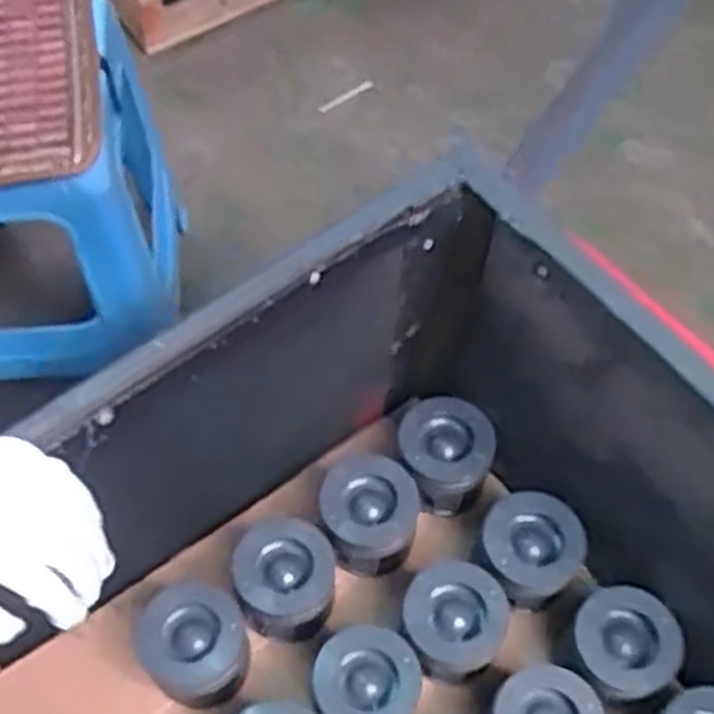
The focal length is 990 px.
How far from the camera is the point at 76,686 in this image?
817 millimetres

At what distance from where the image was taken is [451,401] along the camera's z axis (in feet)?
2.943

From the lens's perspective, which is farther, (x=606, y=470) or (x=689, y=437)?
(x=606, y=470)

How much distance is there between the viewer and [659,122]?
1.675 metres

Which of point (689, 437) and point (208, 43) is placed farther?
point (208, 43)

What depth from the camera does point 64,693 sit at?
81.5cm

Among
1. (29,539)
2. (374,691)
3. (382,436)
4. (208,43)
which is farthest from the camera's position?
(208,43)

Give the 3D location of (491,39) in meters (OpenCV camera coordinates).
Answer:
(0.225, -0.531, 1.707)

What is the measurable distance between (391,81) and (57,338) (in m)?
0.749

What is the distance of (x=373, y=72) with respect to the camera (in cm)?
165.4

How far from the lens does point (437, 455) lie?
872 millimetres

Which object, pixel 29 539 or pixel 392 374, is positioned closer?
pixel 29 539

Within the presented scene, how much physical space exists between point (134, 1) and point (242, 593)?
1067mm

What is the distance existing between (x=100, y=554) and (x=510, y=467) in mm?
436

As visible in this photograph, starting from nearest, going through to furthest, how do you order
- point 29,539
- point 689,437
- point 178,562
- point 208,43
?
point 29,539
point 689,437
point 178,562
point 208,43

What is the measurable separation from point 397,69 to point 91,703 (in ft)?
3.827

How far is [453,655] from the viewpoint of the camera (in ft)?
2.564

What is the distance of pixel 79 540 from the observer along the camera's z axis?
0.593 metres

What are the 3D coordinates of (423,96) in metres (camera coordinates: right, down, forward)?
(0.105, -0.414, 1.612)

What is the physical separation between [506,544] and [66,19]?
2.272 ft

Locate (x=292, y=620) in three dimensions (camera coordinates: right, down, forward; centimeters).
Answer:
(-5.3, 21.7, 80.5)

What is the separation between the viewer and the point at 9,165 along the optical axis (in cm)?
94.6

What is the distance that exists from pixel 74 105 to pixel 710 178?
108.5cm
